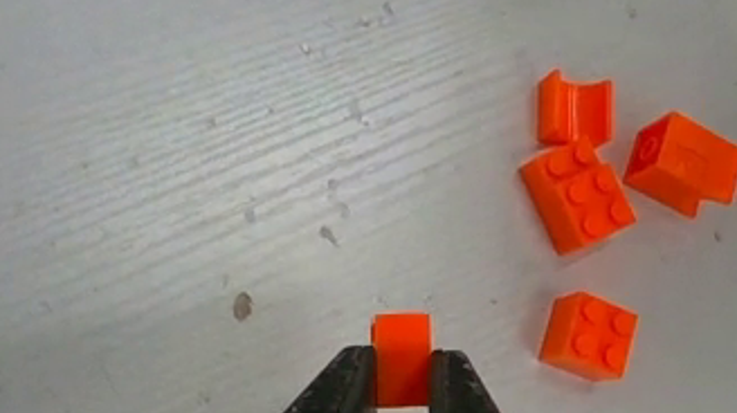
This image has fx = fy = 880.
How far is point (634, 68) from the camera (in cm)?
23.2
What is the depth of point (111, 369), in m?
0.17
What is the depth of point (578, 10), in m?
0.23
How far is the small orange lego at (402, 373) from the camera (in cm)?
15.3
